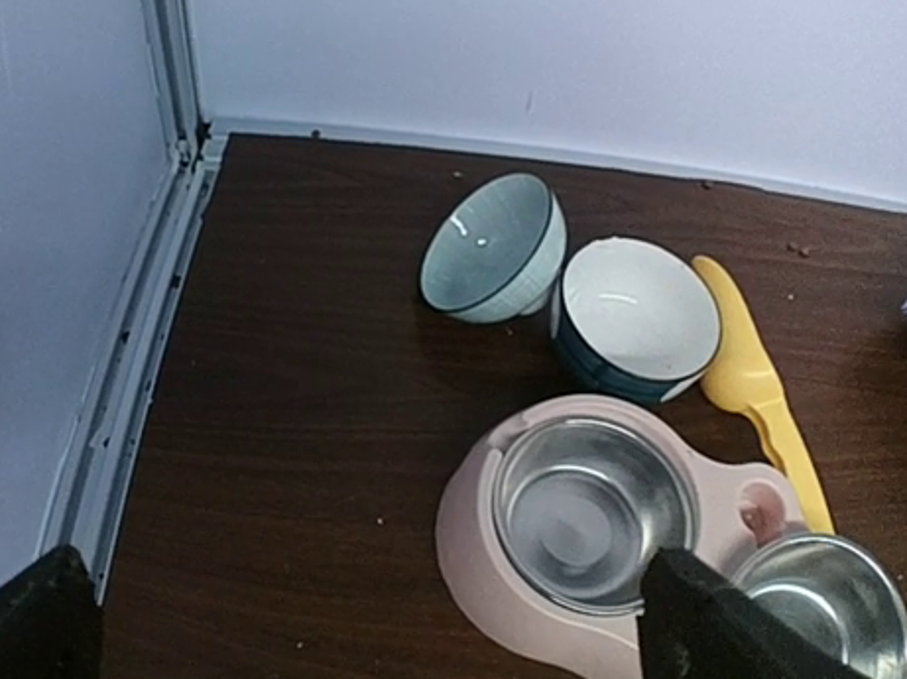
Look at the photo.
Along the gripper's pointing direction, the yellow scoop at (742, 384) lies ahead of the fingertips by 10 in.
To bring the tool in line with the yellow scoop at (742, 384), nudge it right.
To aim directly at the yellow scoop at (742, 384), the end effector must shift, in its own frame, down.
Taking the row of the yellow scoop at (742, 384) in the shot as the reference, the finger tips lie below it.
